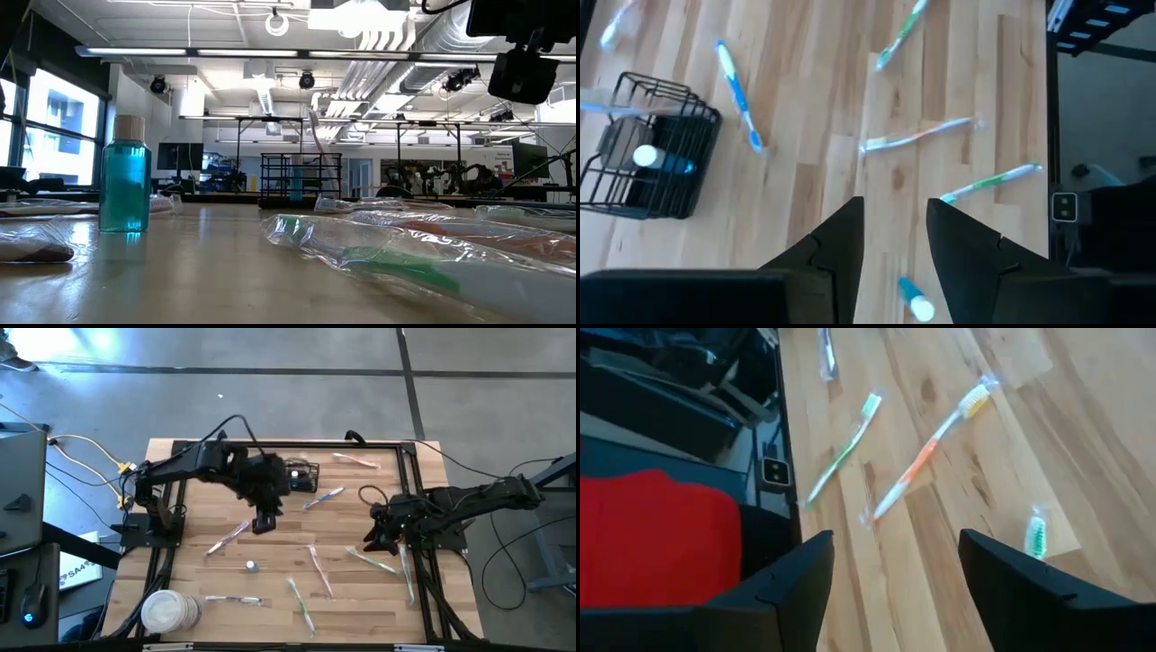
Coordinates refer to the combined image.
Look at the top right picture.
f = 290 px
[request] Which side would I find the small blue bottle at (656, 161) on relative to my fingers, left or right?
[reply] left
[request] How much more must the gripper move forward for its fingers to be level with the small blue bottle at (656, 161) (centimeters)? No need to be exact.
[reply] 20 cm
